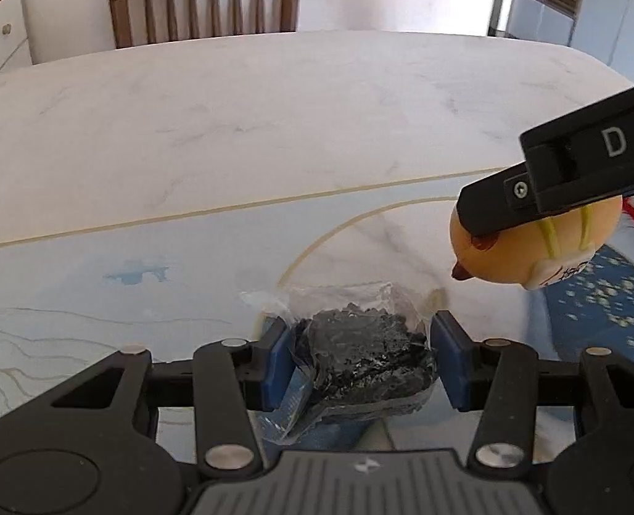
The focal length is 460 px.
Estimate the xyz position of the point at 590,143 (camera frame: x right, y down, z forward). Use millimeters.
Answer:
(54, -22, 77)

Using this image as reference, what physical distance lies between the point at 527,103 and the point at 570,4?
2.424m

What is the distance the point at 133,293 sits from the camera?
22.1cm

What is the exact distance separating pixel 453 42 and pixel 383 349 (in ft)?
1.602

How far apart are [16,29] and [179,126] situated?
2.740 ft

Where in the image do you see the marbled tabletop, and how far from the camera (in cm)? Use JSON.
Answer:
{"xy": [259, 119], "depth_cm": 34.4}

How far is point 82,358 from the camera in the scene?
0.632ft

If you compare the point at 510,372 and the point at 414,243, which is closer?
the point at 510,372

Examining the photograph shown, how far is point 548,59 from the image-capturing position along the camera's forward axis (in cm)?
49.8

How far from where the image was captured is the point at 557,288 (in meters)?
0.230

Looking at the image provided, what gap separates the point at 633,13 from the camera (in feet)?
5.402

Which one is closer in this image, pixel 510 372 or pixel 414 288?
pixel 510 372

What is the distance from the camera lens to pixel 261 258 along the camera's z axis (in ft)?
0.795

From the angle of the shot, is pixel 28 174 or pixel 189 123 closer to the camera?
pixel 28 174

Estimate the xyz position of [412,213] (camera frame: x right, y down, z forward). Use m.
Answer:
(0.057, -0.026, 0.273)

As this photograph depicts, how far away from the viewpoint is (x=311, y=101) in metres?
0.368

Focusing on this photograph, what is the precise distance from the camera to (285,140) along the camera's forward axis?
0.323 metres

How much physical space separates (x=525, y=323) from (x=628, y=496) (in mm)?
181
